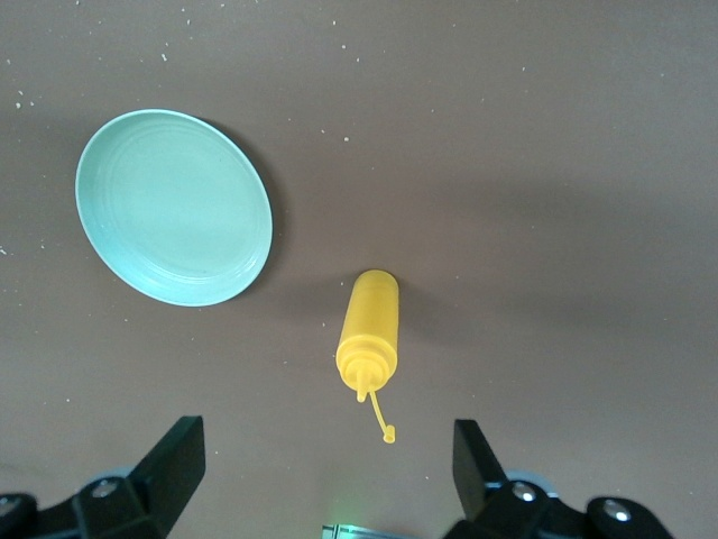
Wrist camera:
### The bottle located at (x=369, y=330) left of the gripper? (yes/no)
no

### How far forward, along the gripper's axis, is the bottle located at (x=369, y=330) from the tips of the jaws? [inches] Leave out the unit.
6.9

